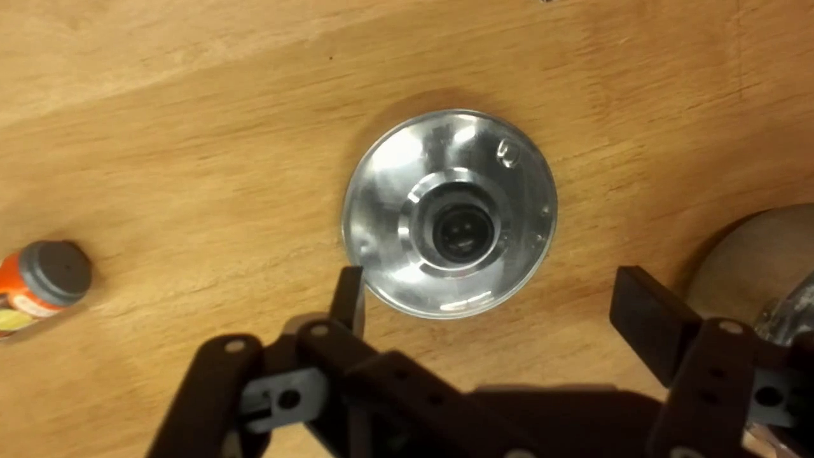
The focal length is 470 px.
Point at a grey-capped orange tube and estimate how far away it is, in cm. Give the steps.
Pixel: (51, 277)
Edge pixels: (21, 250), (52, 316)
Span in the image = √((52 - 21)² + (316 - 250)²) = 73 px
Physical span ≈ 2.7 cm
Distance from the camera = focal length · physical span / span in the image = 470 · 2.7 / 73 = 17.4 cm
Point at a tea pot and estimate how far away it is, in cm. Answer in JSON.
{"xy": [795, 312], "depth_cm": 18.2}
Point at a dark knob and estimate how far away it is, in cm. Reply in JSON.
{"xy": [463, 233], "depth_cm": 18.9}
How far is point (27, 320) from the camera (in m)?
0.180
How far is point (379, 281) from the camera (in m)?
0.207
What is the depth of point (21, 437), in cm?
22.3
